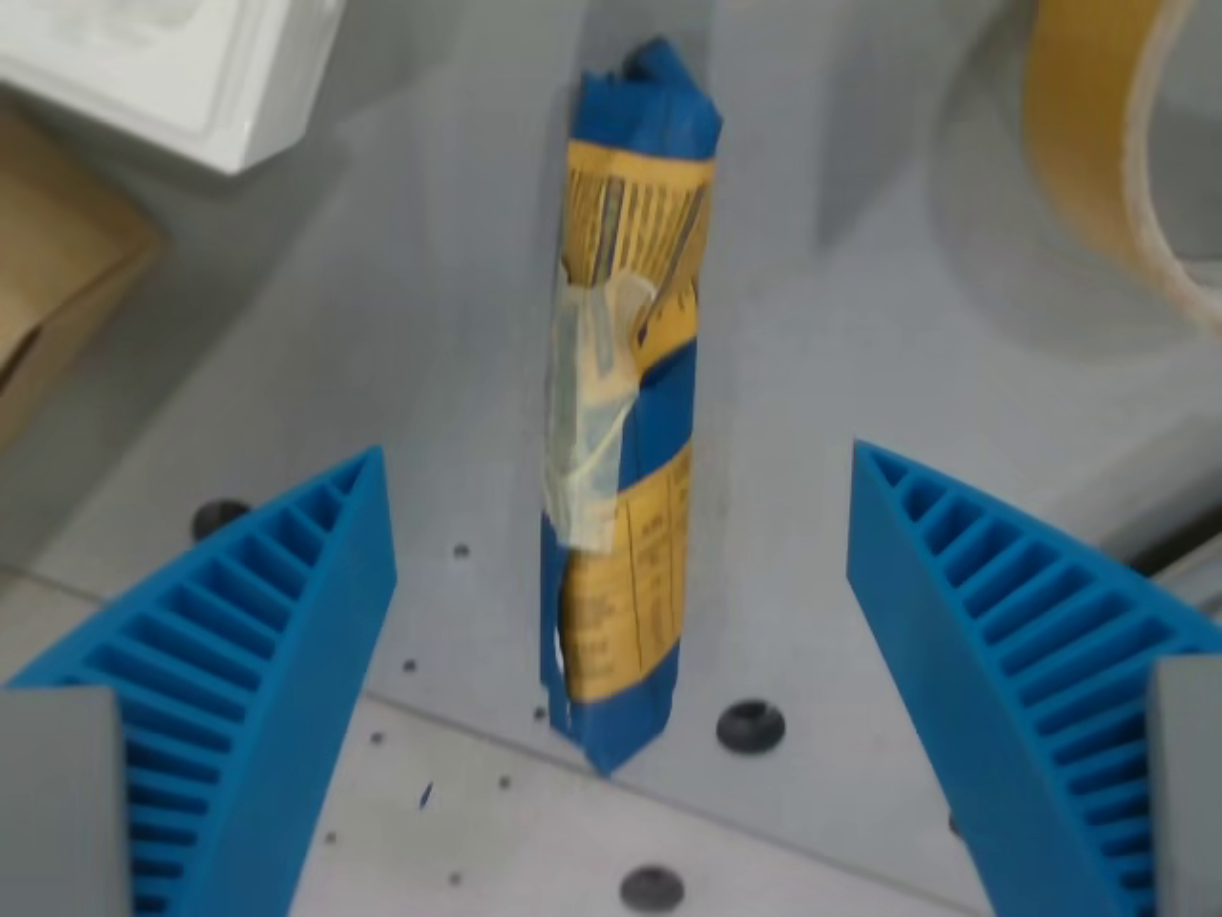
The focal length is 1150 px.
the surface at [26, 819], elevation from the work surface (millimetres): 180
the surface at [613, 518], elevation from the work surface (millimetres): 35
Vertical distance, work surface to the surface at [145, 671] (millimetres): 160
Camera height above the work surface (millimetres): 246
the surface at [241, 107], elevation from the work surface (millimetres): 43
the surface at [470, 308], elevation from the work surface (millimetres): 0
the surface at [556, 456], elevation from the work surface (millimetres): 30
